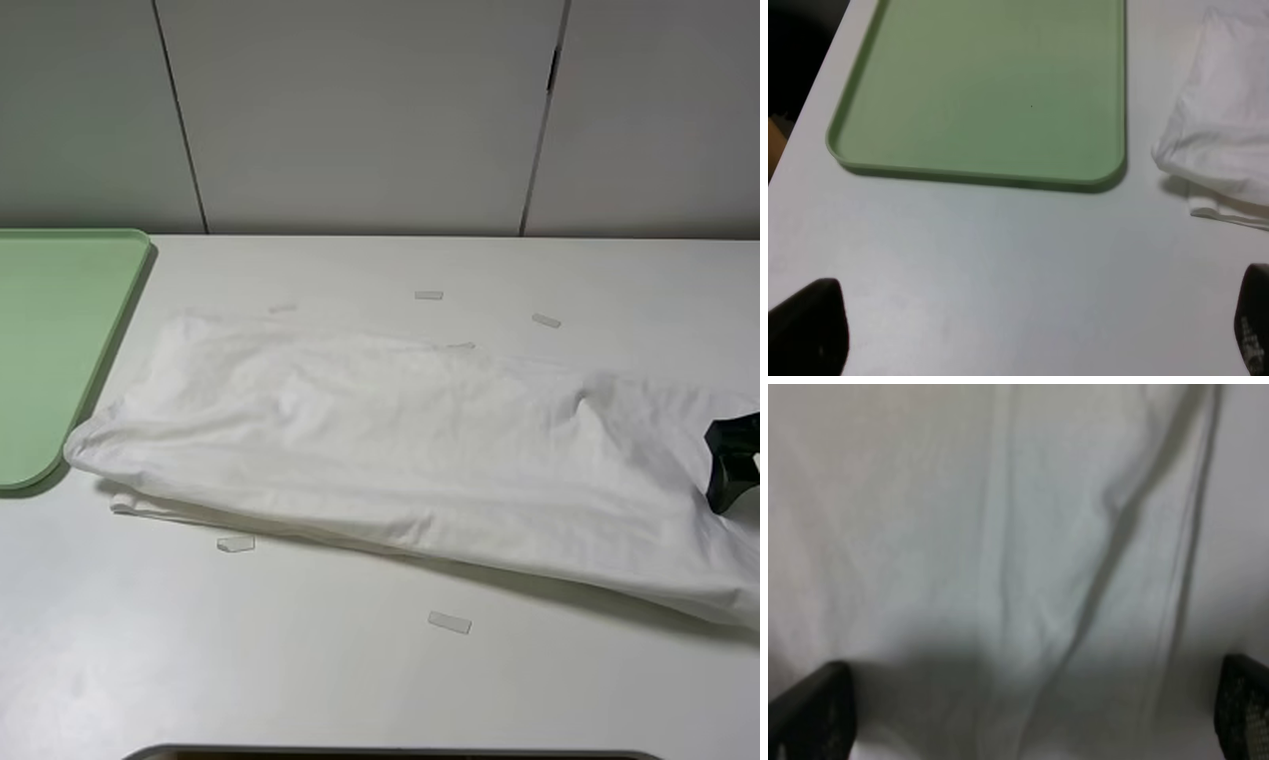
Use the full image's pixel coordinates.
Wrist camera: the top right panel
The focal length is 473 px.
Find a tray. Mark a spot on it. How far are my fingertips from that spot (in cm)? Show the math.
Where the fingertips would meet: at (1036, 307), depth ≈ 12.4 cm
Tray: at (978, 85), depth ≈ 45.9 cm
Forward = object depth - fingertip depth = 45.9 - 12.4 = 33.5 cm
Right of the fingertips ≈ -4.6 cm
Down from the fingertips ≈ -13.2 cm
Total distance = √(forward² + right² + down²) = √(33.5² + (-4.6)² + (-13.2)²) = 36.3 cm
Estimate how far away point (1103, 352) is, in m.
0.337
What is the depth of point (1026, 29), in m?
0.496
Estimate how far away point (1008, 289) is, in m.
0.360
